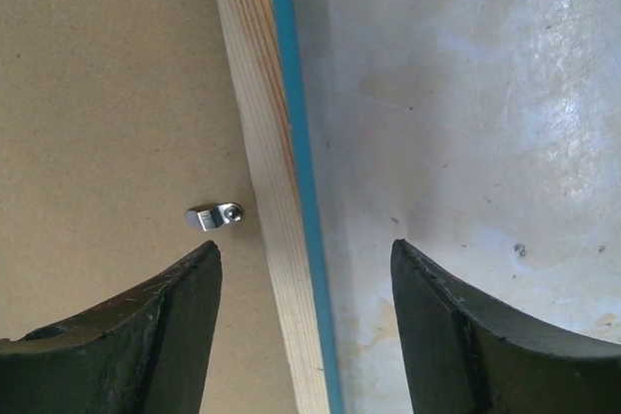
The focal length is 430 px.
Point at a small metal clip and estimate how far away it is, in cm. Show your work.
Pixel: (210, 217)
Opposite edges: (188, 221), (244, 212)
Size in pixels = sqrt((244 - 188)^2 + (221 - 212)^2) = 57 px
True size ≈ 2.2 cm
Distance = focal length * true size / size in pixels = 430 * 2.2 / 57 = 16.6 cm
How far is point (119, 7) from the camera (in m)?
0.14
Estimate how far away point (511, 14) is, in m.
0.12
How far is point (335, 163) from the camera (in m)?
0.15
